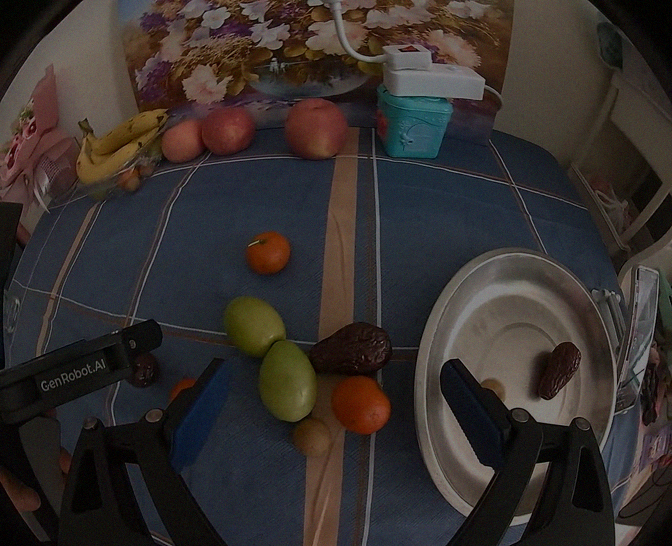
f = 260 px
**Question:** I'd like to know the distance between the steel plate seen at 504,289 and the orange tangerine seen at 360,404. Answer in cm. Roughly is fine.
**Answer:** The 3D distance between the steel plate seen at 504,289 and the orange tangerine seen at 360,404 comes to 17 centimeters.

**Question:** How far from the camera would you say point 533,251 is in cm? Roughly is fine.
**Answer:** The range from the camera to point 533,251 is 19 centimeters.

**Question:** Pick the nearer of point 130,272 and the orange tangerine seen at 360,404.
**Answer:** Comparing how far point 130,272 and the orange tangerine seen at 360,404 are from the camera, the nearer is the orange tangerine seen at 360,404.

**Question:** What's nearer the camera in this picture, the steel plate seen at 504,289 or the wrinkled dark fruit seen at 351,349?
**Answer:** Between the steel plate seen at 504,289 and the wrinkled dark fruit seen at 351,349, the lens is nearest to the wrinkled dark fruit.

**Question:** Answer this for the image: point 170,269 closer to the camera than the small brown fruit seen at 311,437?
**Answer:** no

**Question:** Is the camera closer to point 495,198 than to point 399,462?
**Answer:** no

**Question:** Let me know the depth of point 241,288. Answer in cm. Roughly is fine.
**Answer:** The camera sees point 241,288 at a depth of 22 centimeters.

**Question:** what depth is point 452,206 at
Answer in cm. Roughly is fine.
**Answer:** Looking through the camera, point 452,206 is about 25 centimeters away.

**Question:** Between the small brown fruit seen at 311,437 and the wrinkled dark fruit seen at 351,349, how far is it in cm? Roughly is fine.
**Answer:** The vector from the wrinkled dark fruit seen at 351,349 to the small brown fruit seen at 311,437 has a length of 6 centimeters.

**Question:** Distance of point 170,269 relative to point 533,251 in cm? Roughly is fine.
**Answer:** A string stretched from point 533,251 to point 170,269 would measure 36 centimeters.

